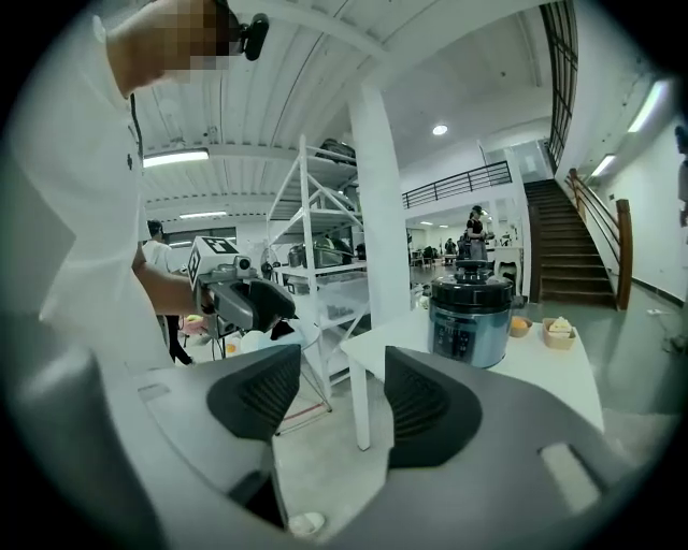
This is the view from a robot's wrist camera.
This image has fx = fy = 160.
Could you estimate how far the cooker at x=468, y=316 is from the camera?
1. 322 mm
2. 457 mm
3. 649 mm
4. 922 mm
1.
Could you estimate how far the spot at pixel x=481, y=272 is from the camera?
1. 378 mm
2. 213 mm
1.
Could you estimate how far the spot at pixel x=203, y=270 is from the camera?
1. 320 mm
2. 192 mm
2.
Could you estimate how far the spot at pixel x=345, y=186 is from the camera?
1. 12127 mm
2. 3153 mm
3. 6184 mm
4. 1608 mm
4.
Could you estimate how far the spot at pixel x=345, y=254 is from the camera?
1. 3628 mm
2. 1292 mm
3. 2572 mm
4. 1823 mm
2.
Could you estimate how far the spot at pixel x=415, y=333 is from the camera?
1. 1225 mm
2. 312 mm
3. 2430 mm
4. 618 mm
4.
